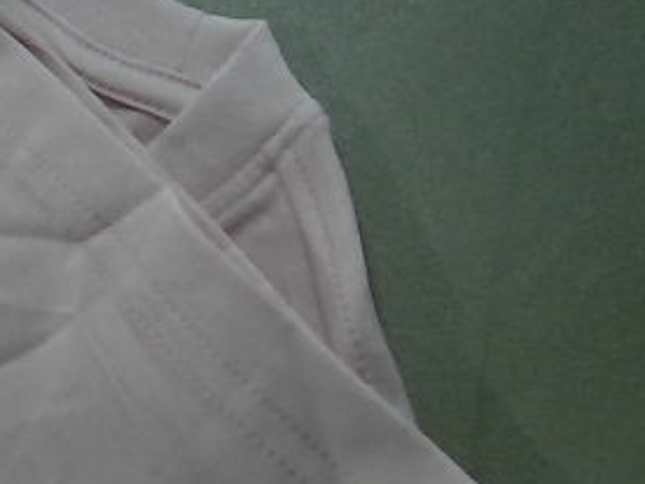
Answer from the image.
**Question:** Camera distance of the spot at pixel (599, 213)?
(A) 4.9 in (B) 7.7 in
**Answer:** B

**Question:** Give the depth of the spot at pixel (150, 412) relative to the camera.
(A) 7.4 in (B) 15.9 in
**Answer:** A

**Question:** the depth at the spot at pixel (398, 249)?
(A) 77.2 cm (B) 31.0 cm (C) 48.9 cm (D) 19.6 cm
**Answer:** D

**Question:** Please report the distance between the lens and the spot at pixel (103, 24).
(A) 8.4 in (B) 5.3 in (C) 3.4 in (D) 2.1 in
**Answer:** A

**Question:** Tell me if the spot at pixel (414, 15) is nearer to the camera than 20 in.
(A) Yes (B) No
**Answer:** A

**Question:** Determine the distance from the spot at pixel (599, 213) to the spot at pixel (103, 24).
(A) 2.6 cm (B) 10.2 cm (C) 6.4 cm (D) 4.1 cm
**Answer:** B

